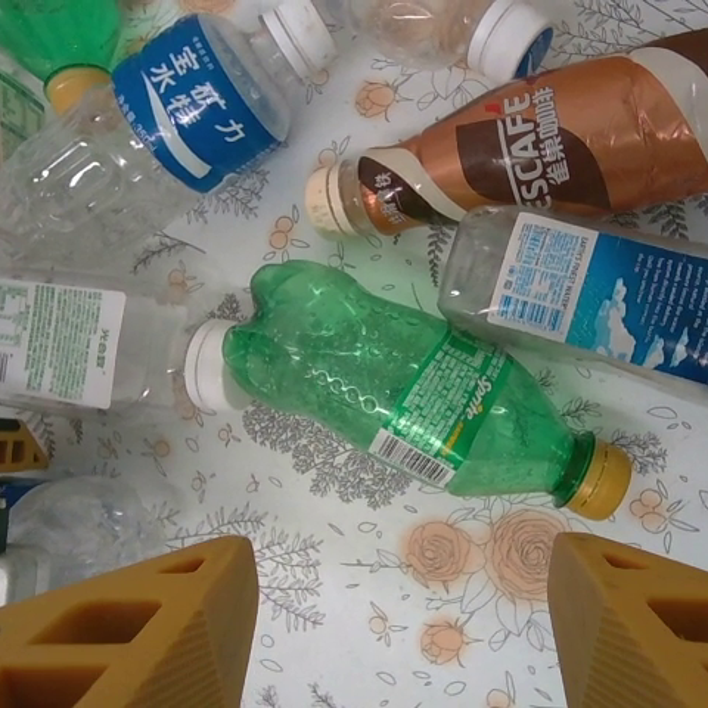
gripper aperture needed for the yellow cap? Use a full sentence.
A grasp on the yellow cap requires a jaw opening of about 1.7 centimetres.
How long is the yellow cap at its longest point? Use a full sentence.
The overall length of the yellow cap works out to 2.9 centimetres.
Range to the brown coffee bottle? Use a full sentence.
The image puts the brown coffee bottle at a depth of 20.0 centimetres.
Estimate how far the brown coffee bottle seen at x=546, y=140 lies from the yellow cap seen at x=601, y=481 in the physical scene. Use a full sentence.
The straight-line distance between the yellow cap and the brown coffee bottle is 12.3 centimetres.
